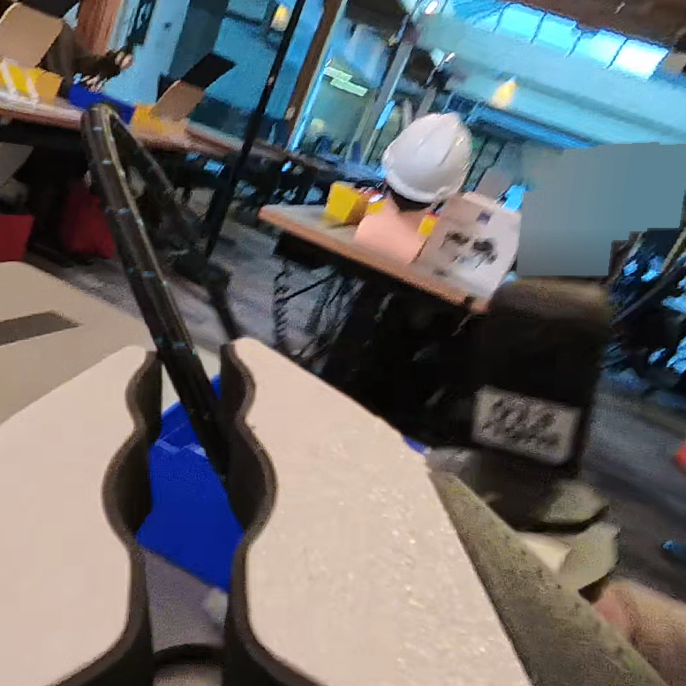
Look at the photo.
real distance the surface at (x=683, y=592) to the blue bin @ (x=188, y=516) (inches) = 113.4
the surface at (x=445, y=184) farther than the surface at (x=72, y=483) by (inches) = 75.3
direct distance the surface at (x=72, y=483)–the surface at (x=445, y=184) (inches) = 77.8
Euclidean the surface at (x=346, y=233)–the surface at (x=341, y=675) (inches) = 84.5
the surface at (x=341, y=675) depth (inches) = 2.6
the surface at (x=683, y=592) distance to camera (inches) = 114.7
